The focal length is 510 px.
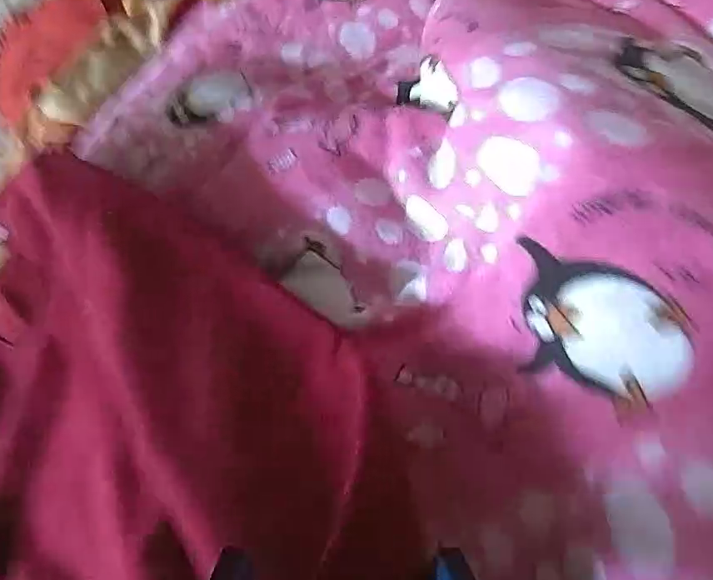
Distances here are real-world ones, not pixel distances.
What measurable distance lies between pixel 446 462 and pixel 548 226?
2.99 inches

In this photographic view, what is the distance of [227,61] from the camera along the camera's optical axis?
28.4 centimetres

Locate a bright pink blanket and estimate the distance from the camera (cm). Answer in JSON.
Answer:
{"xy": [700, 507], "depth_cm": 8.4}

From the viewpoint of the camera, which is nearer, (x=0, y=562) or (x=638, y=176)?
(x=638, y=176)

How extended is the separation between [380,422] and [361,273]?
6.0cm

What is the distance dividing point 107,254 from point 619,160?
195 millimetres

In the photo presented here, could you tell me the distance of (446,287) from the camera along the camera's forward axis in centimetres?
16.9

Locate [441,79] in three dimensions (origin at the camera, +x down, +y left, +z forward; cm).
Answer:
(-8.4, -3.2, 18.7)

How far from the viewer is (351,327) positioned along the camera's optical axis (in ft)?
0.609

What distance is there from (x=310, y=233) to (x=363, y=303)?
1.58 inches

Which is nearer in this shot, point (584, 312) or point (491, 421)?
point (584, 312)

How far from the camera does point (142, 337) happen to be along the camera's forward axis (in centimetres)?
18.8

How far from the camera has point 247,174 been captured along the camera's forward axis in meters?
0.229

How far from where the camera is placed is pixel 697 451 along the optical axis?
0.088 m

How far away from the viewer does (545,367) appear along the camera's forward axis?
12.6 cm

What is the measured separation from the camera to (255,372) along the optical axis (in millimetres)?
176

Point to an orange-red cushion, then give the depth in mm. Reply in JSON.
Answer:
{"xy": [52, 42], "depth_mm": 627}

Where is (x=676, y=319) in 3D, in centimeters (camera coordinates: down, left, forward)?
(0.2, -7.1, 9.9)

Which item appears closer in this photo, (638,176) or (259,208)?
(638,176)
